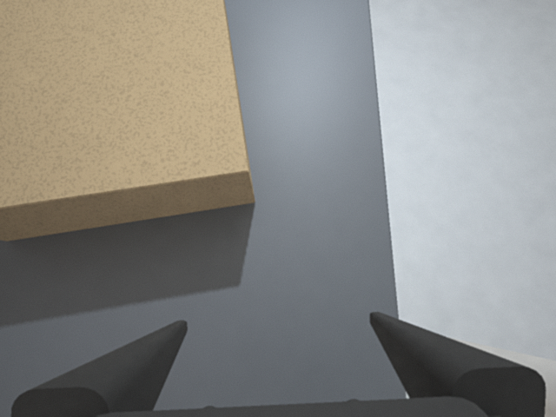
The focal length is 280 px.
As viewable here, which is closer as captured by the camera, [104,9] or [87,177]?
[87,177]

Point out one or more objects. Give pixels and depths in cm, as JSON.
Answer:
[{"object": "box", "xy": [116, 114], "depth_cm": 17.0}]

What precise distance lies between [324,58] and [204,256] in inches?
7.98

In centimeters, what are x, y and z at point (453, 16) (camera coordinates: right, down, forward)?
(71.5, -78.3, 113.8)

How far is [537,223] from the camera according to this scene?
869 mm

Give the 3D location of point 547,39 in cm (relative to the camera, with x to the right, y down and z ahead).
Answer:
(106.8, -66.9, 110.3)

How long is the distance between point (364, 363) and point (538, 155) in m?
1.159

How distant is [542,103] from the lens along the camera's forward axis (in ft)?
3.308

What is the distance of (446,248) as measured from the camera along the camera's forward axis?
0.843m

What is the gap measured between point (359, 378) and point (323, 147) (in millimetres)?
164

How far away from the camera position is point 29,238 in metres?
0.201

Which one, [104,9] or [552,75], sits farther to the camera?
[552,75]

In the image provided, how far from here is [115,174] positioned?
158 mm

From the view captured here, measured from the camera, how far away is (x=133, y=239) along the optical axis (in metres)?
0.201

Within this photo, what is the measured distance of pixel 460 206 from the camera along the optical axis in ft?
2.904

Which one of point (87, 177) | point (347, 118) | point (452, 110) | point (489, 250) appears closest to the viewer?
point (87, 177)

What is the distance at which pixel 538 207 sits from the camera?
88.5 cm

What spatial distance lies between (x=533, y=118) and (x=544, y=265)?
1.728 ft
